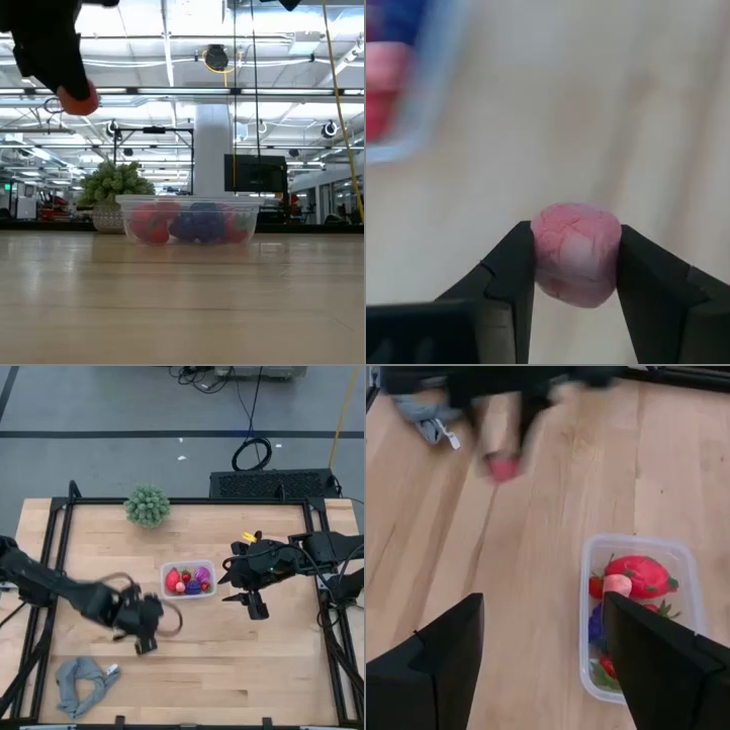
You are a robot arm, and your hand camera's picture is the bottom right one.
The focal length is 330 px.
Along where the gripper points, the separation between its tips and the tupperware at column 688, row 594 is 207 millimetres.
The side of the gripper that the tupperware at column 688, row 594 is on is the right.
